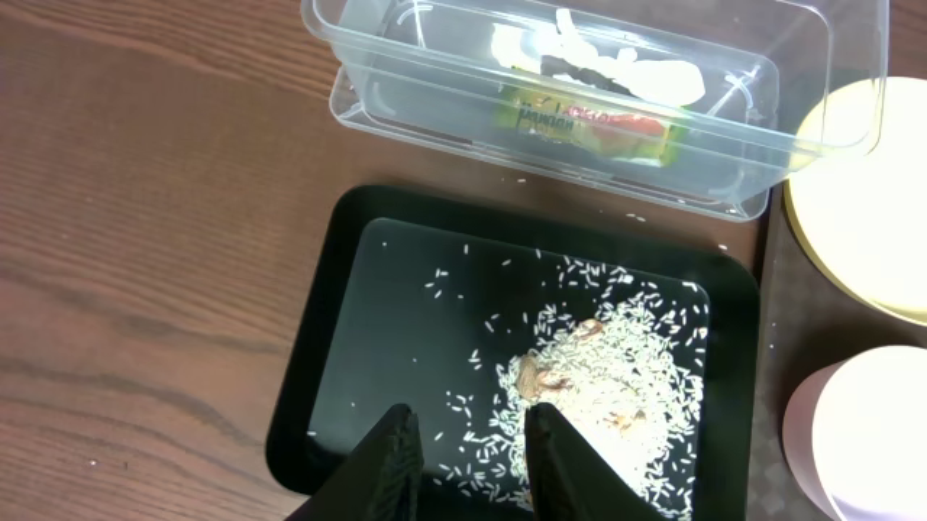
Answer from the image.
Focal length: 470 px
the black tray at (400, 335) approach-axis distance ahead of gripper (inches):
7.5
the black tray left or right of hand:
left
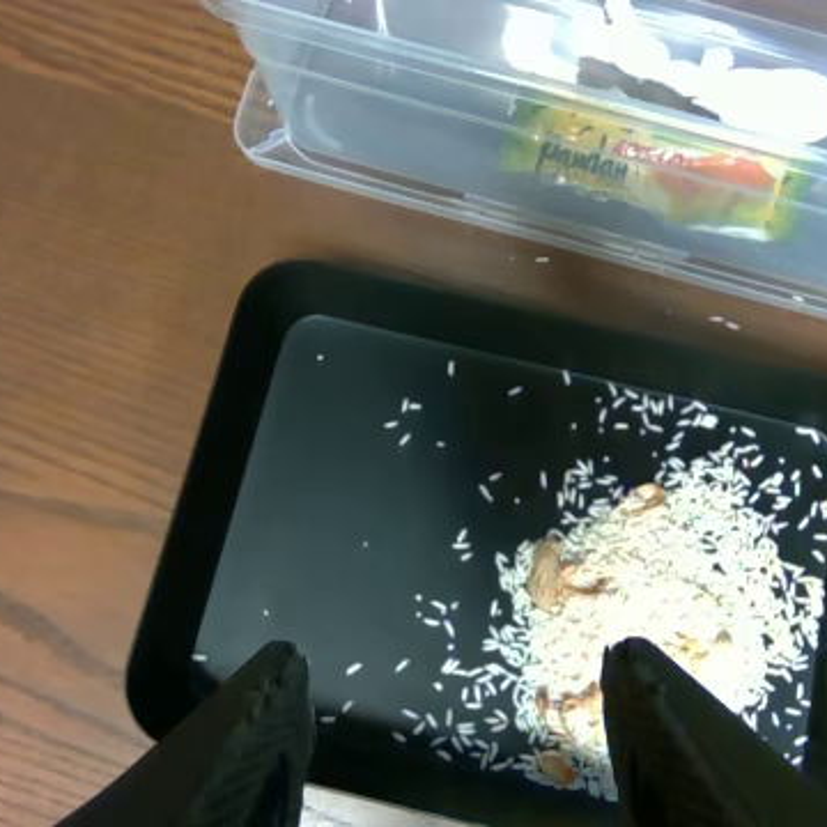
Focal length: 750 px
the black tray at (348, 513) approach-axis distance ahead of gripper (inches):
7.6
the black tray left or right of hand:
left
